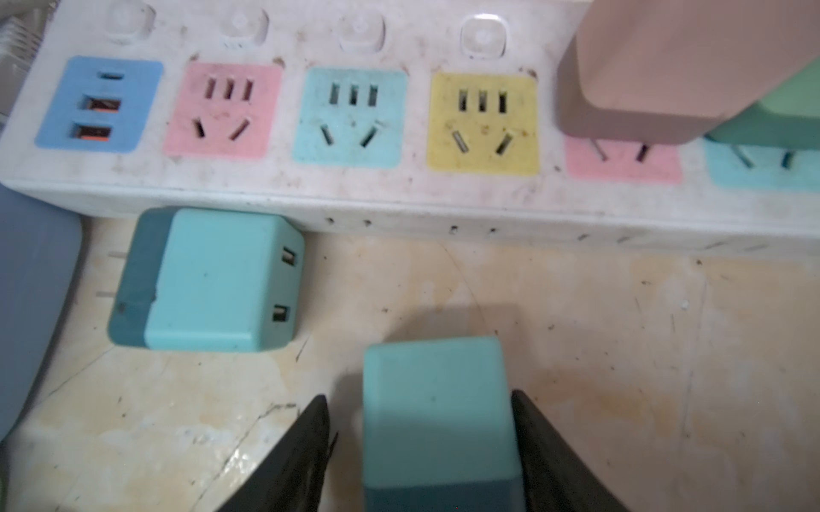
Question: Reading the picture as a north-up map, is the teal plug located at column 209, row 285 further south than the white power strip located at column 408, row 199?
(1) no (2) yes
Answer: 2

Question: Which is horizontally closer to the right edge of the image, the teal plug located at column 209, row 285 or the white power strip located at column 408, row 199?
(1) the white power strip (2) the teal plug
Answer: 1

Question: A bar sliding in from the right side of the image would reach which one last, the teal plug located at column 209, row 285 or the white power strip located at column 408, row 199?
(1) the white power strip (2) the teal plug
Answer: 2

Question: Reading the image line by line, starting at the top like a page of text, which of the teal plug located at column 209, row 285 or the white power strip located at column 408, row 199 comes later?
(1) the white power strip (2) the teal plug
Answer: 2

